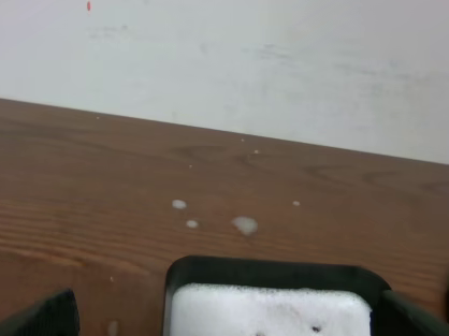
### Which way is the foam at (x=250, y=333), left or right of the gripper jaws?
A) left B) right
B)

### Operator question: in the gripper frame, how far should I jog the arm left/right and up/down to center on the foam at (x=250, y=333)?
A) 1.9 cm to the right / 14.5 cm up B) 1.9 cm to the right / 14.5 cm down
B)

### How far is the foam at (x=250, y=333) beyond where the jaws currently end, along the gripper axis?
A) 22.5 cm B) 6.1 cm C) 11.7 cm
C)

